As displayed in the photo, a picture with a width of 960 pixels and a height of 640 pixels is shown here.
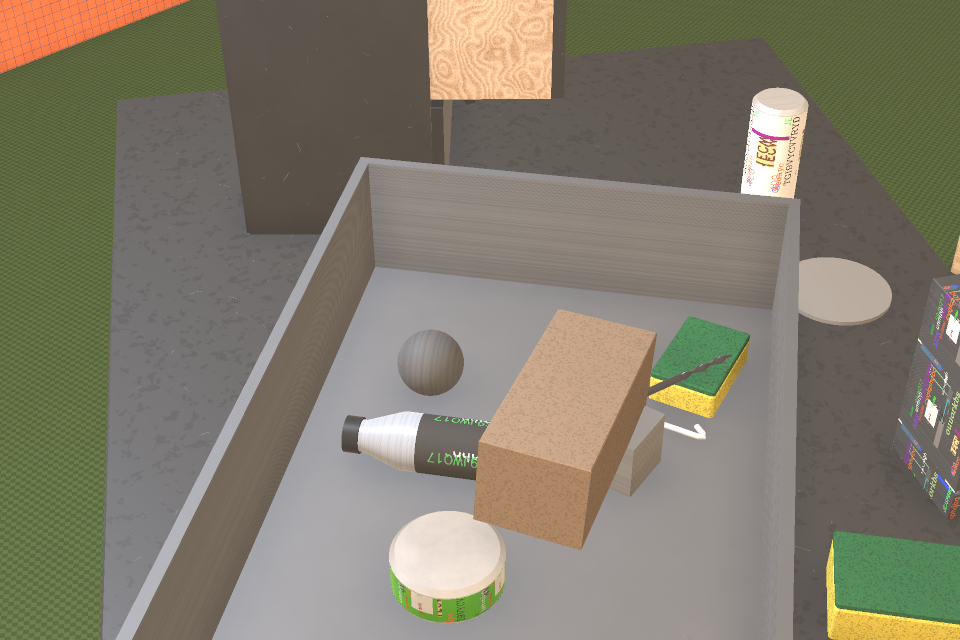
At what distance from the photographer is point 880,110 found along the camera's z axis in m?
3.422

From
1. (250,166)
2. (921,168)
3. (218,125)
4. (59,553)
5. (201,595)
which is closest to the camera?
(201,595)

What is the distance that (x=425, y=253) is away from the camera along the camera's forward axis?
1302mm

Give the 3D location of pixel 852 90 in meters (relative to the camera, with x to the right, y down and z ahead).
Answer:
(0.959, -0.591, 3.506)

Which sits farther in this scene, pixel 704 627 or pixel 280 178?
pixel 280 178

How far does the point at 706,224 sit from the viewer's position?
4.009 feet

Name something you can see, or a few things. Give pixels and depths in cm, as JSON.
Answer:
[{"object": "bottle", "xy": [418, 442], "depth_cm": 106.7}, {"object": "sponge", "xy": [695, 352], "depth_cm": 116.7}]

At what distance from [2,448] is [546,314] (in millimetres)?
1539

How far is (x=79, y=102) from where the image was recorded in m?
3.487

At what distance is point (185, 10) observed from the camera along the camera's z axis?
154.04 inches

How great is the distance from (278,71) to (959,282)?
632mm

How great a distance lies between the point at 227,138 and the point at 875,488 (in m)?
0.817

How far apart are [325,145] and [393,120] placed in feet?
0.237

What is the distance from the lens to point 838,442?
1.127 metres

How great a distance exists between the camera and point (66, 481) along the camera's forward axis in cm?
239.9

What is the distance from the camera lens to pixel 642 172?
1.463 metres

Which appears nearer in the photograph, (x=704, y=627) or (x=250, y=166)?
(x=704, y=627)

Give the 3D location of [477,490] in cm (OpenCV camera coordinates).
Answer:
(-0.2, 11.9, 95.2)
